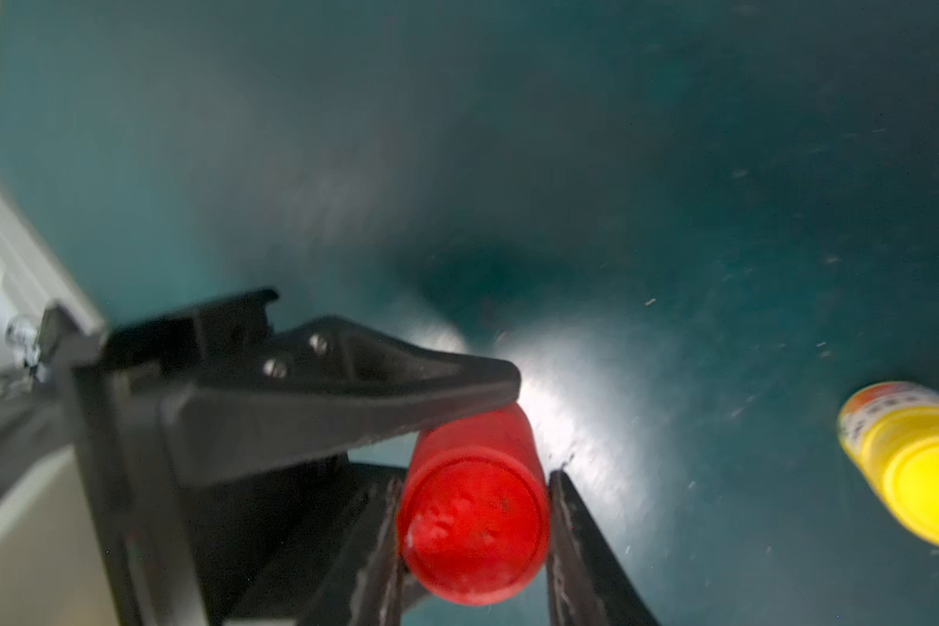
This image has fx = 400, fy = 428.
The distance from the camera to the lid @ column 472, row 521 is 8.1 centimetres.
